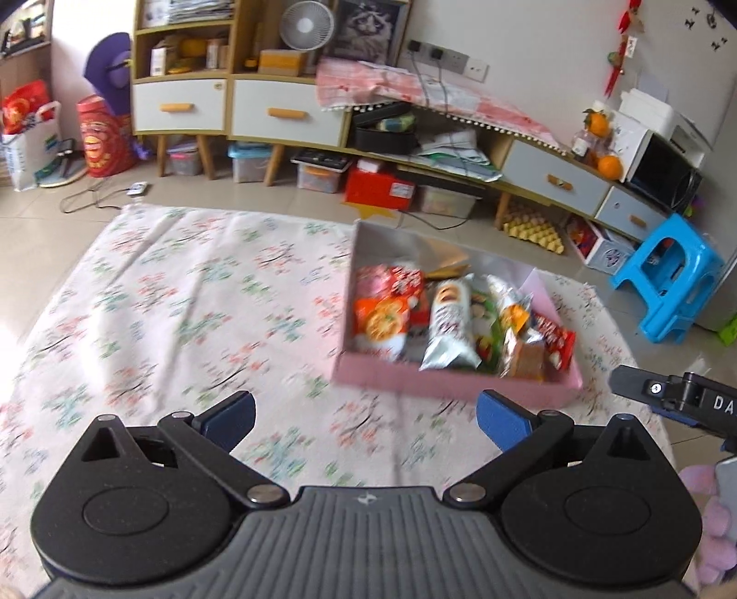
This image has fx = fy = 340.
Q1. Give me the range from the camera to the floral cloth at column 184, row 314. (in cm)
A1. Around 30.2 centimeters

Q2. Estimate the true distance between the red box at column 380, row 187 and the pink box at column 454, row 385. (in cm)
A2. Around 95.6 centimeters

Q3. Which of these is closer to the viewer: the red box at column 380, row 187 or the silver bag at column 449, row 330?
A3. The silver bag

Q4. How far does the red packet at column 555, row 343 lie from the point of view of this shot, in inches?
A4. Around 12.6 inches

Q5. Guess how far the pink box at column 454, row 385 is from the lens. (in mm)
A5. Around 285 millimeters

